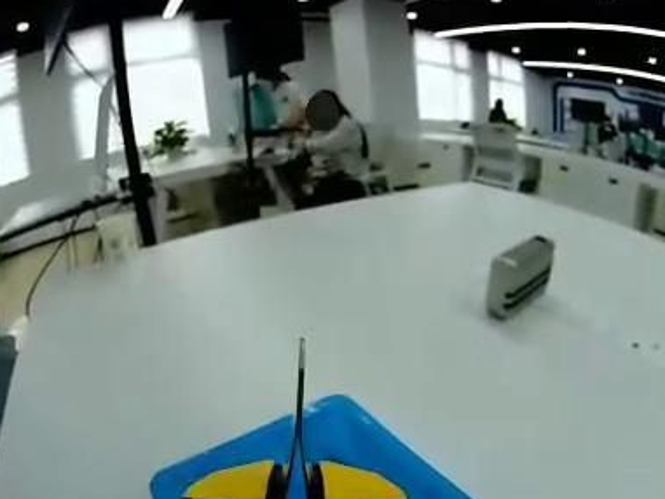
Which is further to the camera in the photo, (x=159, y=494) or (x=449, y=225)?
(x=449, y=225)

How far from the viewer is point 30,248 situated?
3.277 m

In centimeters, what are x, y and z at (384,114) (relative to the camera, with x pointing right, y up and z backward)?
(62.1, 155.5, -401.1)

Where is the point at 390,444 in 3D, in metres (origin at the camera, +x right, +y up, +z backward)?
(0.031, -0.098, -0.167)

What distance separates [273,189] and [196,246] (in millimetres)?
1740

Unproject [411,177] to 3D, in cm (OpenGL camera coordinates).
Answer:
(87.5, 80.7, -397.5)

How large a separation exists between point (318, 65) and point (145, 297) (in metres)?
4.713

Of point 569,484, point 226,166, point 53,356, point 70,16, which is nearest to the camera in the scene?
point 569,484

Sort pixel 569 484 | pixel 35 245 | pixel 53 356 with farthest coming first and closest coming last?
pixel 35 245
pixel 53 356
pixel 569 484

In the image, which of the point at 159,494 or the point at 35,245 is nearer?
the point at 159,494

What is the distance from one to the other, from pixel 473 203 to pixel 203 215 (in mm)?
2645

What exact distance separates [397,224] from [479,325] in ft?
1.173

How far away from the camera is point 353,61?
12.762 ft

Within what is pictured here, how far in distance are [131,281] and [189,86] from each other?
13.491 ft

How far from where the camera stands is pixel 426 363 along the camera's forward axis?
30.5cm

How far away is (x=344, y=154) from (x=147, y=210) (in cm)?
172.9

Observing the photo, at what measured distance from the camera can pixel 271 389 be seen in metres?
0.280

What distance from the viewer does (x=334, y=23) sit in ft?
12.932

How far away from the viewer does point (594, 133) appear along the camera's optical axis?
4198 mm

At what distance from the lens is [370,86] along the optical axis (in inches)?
149.57

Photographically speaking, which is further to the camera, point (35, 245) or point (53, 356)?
point (35, 245)

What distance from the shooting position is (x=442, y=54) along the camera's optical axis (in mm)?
5189

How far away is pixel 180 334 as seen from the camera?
35.8 cm
